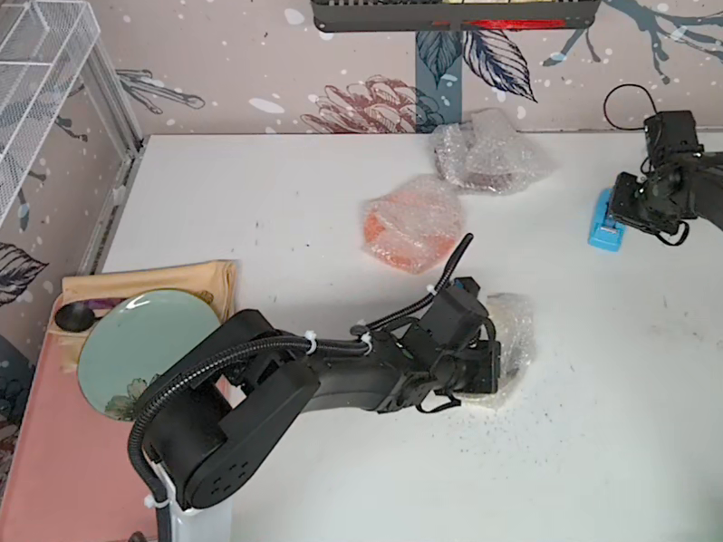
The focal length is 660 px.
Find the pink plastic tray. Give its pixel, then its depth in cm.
(52, 508), 81.5 cm
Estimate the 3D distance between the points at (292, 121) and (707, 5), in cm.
75.0
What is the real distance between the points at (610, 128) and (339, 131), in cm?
54.4
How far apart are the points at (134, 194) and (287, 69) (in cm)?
34.9
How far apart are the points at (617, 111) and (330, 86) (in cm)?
52.4
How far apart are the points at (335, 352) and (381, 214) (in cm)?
45.9
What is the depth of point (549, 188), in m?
1.139
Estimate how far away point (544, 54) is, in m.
1.147
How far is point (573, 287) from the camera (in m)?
1.057
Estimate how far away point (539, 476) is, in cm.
84.6
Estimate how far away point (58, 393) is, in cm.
91.3
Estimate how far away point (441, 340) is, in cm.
73.4
